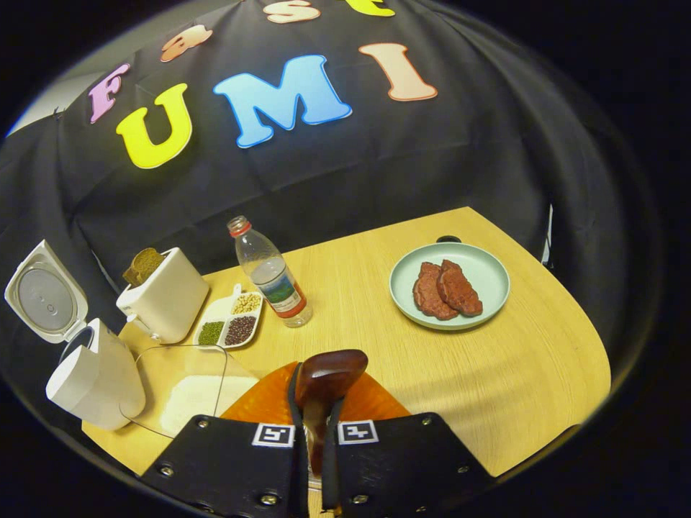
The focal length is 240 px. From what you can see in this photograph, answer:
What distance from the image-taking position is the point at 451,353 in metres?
0.264

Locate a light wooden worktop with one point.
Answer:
(499, 375)

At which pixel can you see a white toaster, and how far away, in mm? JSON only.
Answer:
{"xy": [166, 295], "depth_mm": 387}

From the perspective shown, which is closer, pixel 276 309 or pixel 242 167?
pixel 276 309

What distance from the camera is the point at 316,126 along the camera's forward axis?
0.524 metres

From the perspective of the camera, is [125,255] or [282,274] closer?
[282,274]

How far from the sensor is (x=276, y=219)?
0.668 meters

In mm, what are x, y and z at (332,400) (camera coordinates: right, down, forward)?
(-3, 72, 86)

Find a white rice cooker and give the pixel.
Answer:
(92,370)

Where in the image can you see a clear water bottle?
[272, 273]

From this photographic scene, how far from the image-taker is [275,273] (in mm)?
322

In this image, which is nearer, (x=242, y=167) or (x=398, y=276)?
(x=398, y=276)

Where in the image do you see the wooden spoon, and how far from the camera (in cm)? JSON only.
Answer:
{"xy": [326, 375], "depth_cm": 8.0}

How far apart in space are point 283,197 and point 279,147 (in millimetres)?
168

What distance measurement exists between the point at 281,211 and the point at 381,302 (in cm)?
44.2

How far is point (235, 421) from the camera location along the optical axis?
59 mm

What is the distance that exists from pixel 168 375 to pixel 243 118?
741 millimetres

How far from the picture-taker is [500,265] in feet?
1.063

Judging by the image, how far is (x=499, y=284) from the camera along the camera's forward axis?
31.2 centimetres

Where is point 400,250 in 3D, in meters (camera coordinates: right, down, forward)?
(0.121, -0.022, 0.496)

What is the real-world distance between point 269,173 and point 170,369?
60.4 centimetres

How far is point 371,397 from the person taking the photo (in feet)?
0.303

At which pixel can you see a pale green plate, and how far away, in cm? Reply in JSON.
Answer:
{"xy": [489, 270], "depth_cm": 34.6}
